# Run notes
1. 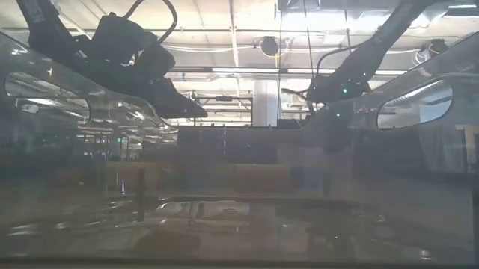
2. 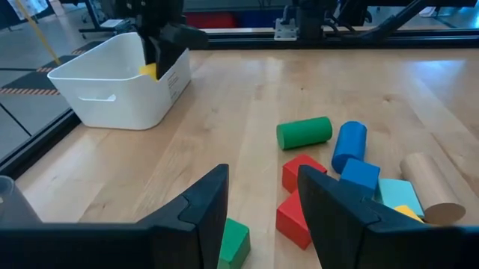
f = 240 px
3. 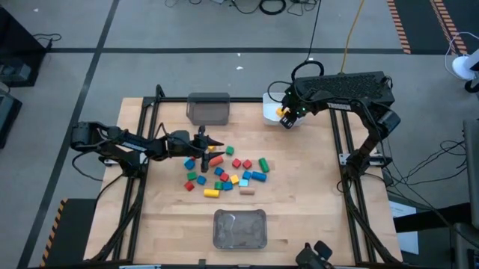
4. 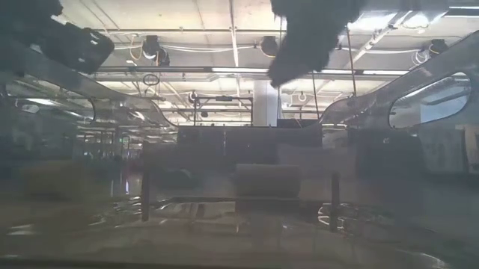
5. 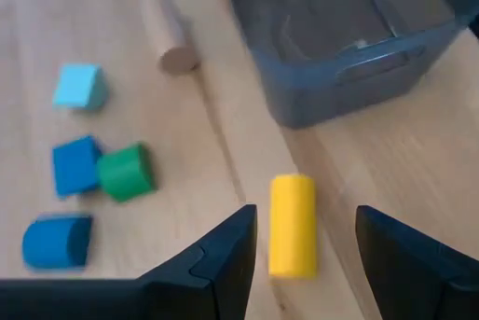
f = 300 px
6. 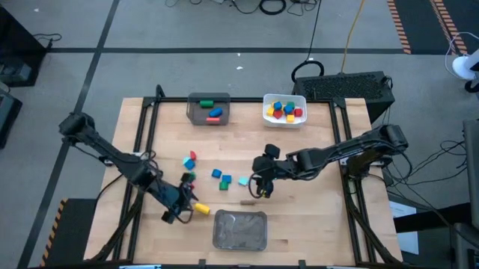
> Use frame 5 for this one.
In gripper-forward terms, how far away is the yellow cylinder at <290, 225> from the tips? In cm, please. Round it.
6 centimeters.
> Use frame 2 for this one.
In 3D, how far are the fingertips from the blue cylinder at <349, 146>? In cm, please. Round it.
It's 17 centimeters.
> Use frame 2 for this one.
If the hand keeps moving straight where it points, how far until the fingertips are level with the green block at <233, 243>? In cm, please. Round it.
About 4 centimeters, forward only.
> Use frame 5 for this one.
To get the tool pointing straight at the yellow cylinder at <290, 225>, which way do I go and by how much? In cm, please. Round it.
Just 0 centimeters left and 4 centimeters down.
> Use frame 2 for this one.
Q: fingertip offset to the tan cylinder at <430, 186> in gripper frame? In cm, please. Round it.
The move is 15 centimeters right, 6 centimeters down and 9 centimeters forward.
